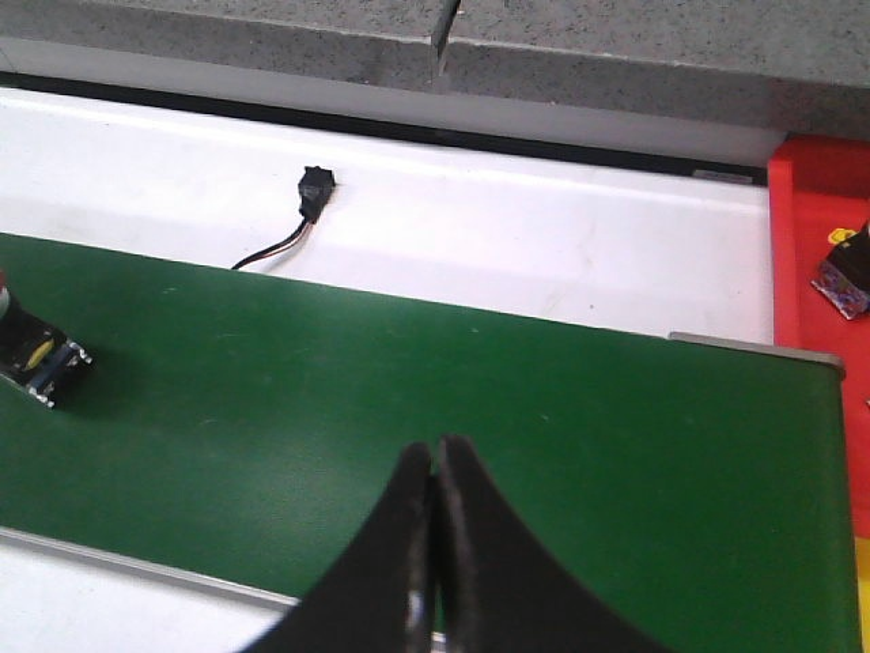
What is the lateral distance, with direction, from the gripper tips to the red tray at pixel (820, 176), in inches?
It's 9.5 in right.
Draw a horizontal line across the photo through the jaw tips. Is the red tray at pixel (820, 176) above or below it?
In the photo, the red tray at pixel (820, 176) is above the jaw tips.
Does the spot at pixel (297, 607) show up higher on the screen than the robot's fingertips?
No.
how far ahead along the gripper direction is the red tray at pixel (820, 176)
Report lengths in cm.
Close to 33.6 cm.
